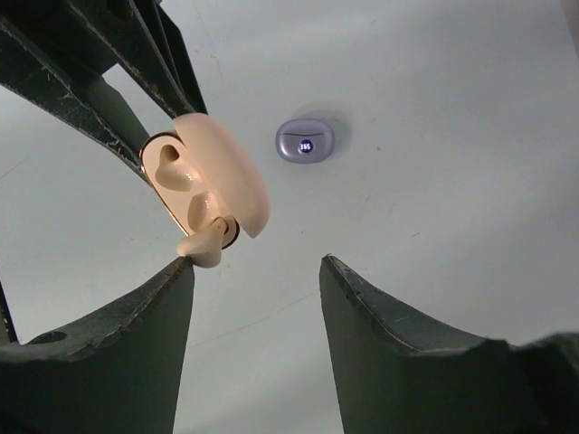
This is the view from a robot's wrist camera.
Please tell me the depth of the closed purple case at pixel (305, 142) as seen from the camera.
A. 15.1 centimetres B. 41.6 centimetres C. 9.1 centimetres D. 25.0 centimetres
B. 41.6 centimetres
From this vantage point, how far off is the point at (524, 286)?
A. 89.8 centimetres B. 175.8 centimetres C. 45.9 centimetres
C. 45.9 centimetres
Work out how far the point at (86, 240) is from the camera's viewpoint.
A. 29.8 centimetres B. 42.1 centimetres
B. 42.1 centimetres
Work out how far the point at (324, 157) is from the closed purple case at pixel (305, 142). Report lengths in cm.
2.8 centimetres
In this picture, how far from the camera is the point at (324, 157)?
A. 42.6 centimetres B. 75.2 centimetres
A. 42.6 centimetres
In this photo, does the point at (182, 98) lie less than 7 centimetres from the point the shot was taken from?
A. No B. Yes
A. No
